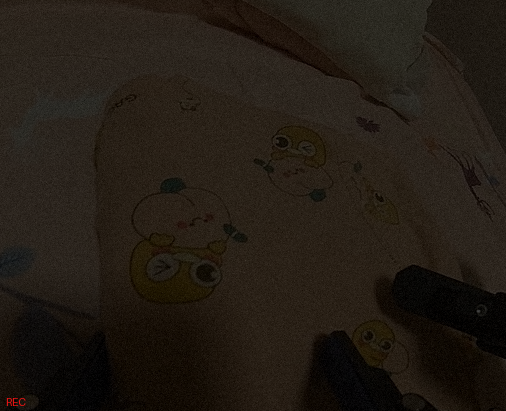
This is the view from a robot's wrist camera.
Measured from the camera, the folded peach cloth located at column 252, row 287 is 11.3 centimetres away.
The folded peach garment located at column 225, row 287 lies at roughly 10.8 centimetres from the camera.
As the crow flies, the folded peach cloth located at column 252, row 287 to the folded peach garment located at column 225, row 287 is 1.0 centimetres.
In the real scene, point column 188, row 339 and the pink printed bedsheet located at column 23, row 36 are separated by 27.8 centimetres, point to point.
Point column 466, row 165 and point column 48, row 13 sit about 52.0 centimetres from each other.
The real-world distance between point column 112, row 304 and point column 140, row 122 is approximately 8.3 centimetres.
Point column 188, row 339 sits 9.3 centimetres from the camera.
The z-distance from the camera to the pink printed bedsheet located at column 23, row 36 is 19.8 centimetres.
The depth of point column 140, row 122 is 14.0 centimetres.
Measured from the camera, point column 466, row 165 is 37.0 centimetres away.
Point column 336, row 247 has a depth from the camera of 14.3 centimetres.
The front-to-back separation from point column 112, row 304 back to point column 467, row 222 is 17.3 centimetres.
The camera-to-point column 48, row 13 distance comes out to 23.4 centimetres.
